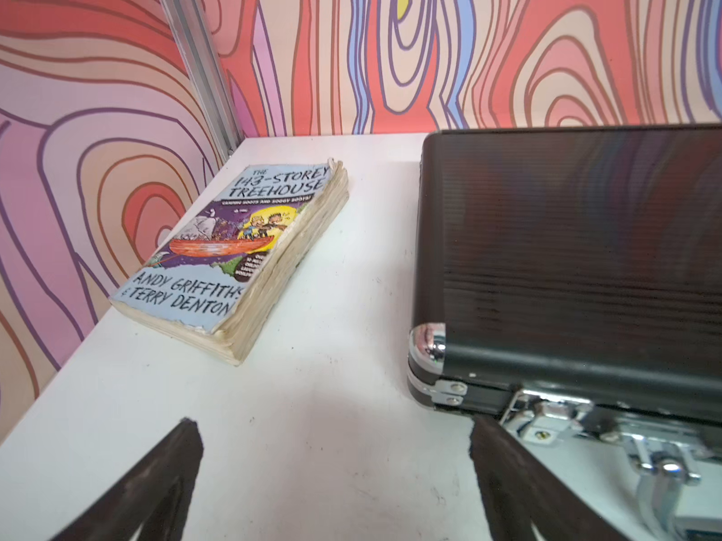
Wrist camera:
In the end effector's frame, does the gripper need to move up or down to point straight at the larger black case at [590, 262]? Shift up.
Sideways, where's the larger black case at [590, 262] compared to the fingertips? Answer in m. From here, 0.131 m to the right.
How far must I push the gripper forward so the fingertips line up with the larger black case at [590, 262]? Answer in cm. 7.5 cm ahead.
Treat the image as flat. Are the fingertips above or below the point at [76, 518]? In the image, the fingertips are above the point at [76, 518].
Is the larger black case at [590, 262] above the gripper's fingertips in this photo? Yes.
